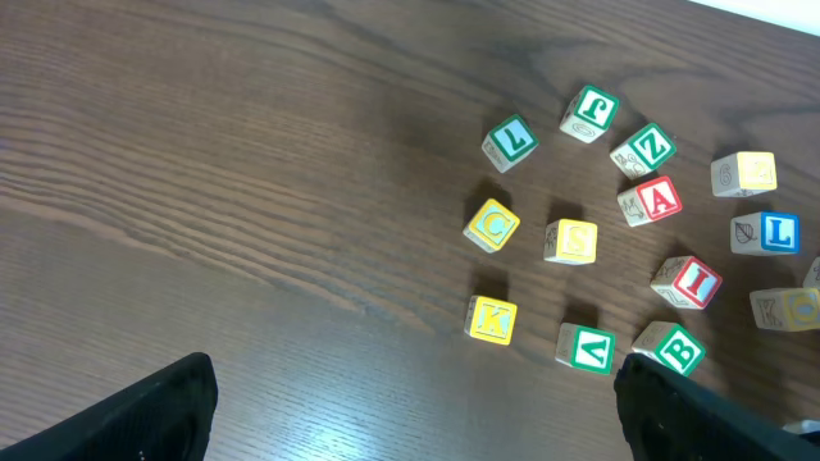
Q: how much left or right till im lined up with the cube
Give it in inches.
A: 7.3 inches to the right
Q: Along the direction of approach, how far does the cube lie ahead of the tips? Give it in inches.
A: ~8.9 inches
